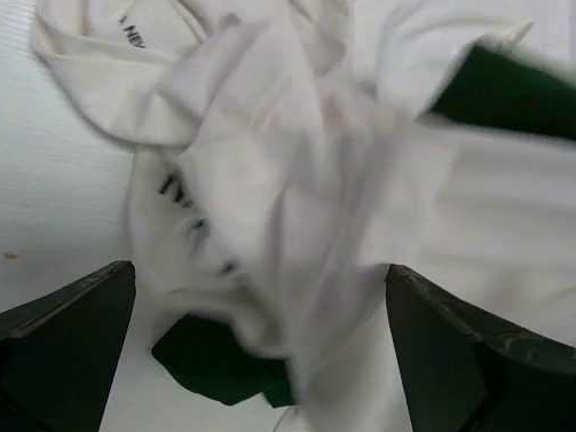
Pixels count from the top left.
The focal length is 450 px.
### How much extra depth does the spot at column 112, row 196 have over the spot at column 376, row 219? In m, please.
0.090

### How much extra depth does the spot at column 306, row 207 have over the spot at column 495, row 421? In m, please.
0.110

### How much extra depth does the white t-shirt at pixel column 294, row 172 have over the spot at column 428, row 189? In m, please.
0.029

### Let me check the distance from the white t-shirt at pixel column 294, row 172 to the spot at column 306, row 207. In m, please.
0.020

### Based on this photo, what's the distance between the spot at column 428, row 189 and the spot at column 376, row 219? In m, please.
0.024

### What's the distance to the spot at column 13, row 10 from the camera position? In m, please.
0.216

